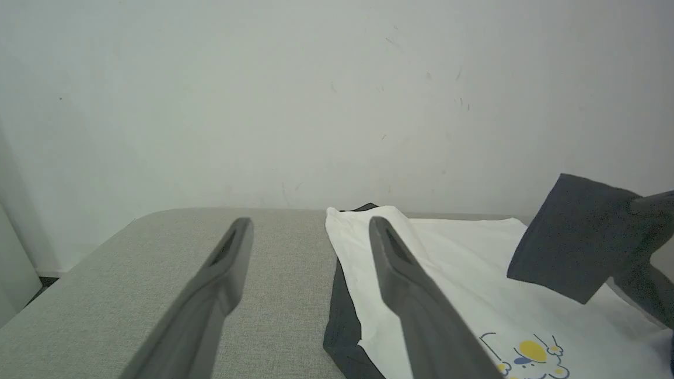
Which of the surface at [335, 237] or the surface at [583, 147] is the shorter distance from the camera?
The surface at [335, 237].
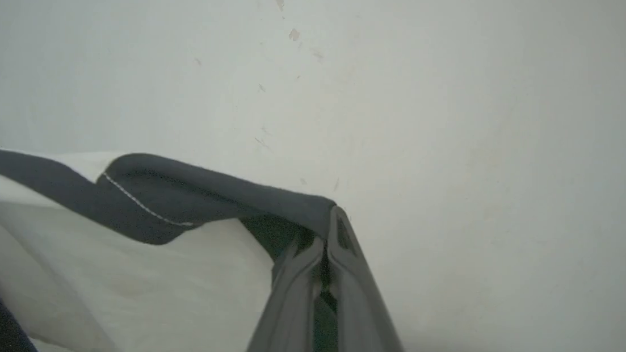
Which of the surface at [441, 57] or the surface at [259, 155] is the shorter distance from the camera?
The surface at [441, 57].
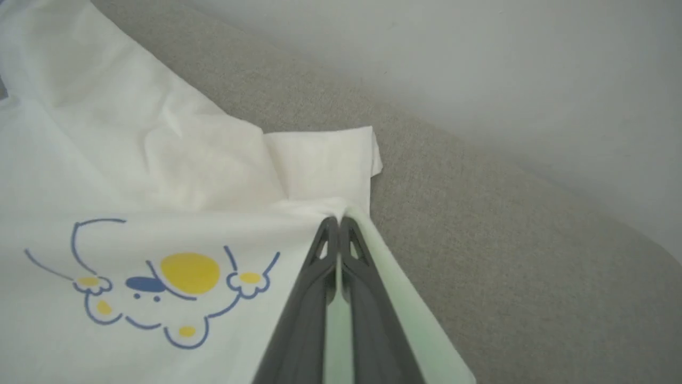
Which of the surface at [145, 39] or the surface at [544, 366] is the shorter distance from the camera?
The surface at [544, 366].
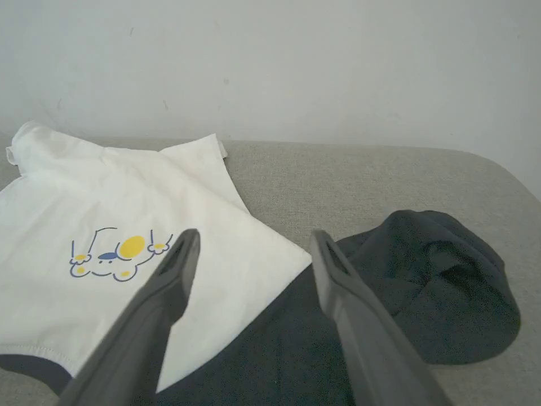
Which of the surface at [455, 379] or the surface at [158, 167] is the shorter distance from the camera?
The surface at [455, 379].
